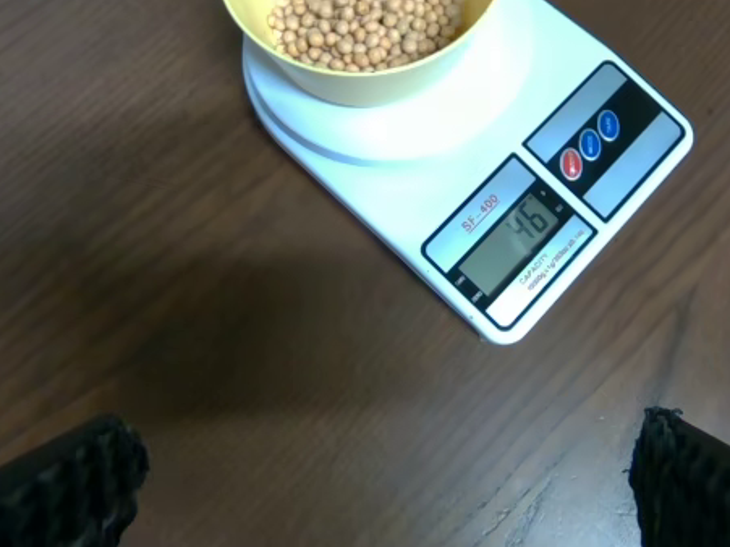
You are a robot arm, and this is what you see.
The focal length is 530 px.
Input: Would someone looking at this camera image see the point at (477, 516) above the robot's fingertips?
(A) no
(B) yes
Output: A
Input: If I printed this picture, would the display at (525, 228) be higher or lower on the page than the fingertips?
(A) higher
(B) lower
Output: A
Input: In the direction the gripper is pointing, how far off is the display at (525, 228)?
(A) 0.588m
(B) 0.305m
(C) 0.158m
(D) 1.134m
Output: C
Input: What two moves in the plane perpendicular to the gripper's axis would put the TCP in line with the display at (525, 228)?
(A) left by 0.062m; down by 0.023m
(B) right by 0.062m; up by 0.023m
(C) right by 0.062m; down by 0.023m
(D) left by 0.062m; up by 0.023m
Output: C
